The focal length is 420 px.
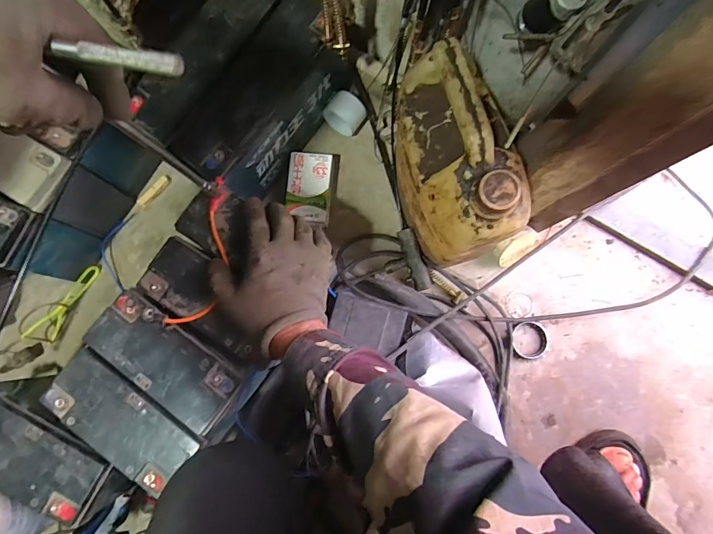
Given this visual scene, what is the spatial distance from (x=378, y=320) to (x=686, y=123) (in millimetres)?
385

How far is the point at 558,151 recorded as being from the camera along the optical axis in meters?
0.427

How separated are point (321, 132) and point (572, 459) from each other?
1.883 ft

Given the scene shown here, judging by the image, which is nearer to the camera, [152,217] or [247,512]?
[247,512]

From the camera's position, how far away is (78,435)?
0.449m

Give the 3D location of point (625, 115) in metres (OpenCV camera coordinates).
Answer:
(0.215, -0.122, 0.332)

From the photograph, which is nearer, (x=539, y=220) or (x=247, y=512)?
(x=247, y=512)

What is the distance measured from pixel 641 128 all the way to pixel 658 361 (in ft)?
1.462

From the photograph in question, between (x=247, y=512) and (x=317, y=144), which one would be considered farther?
(x=317, y=144)

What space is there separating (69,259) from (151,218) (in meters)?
0.128

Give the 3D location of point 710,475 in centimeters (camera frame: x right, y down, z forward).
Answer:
(51.5, 30.4, 60.5)

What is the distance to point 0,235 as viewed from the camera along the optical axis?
48.1cm

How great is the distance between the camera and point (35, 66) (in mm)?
198

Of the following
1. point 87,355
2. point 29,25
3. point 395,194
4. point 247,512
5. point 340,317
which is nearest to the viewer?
point 29,25

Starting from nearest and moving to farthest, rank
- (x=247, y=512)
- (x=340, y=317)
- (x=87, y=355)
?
(x=247, y=512), (x=87, y=355), (x=340, y=317)

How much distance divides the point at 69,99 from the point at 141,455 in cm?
37.1

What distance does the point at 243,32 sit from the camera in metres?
0.518

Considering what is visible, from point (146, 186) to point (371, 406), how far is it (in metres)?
0.534

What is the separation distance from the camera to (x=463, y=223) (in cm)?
42.1

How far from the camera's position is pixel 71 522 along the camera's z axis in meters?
0.439

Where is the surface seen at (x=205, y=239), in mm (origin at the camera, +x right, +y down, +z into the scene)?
(-176, -32, 483)

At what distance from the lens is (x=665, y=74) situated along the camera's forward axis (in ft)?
0.931

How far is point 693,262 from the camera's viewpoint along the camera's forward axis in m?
0.631
